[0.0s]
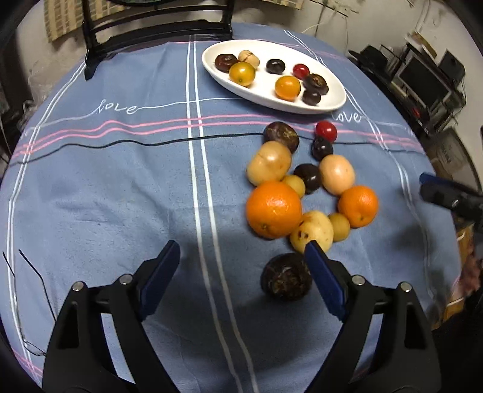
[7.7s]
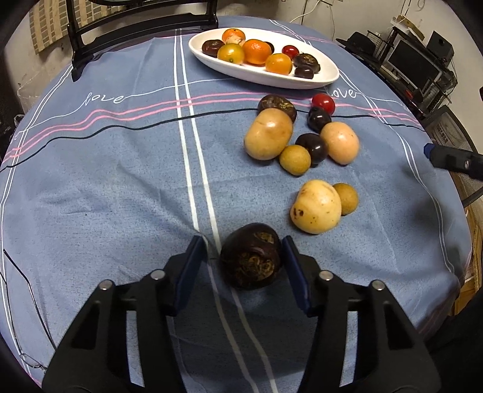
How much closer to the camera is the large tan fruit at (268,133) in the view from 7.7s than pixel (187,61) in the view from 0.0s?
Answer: 14.7 cm
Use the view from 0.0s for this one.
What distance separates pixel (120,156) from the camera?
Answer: 17.0 cm
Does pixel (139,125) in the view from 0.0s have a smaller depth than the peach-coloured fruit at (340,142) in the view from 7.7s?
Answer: No
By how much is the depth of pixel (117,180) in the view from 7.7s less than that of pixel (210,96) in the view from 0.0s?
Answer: 10.6 cm
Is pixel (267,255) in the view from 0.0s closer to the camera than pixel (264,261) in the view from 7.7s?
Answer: No
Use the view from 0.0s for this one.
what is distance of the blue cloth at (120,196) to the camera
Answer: 14.8 cm
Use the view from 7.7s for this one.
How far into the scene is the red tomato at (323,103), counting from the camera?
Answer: 19.1 cm
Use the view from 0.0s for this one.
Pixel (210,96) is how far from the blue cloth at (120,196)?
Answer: 17.7 cm
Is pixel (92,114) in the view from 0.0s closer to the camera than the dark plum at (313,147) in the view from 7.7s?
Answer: No
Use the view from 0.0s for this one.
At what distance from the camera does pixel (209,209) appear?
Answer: 16.5 cm
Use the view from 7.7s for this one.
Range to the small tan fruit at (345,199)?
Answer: 13.1 cm
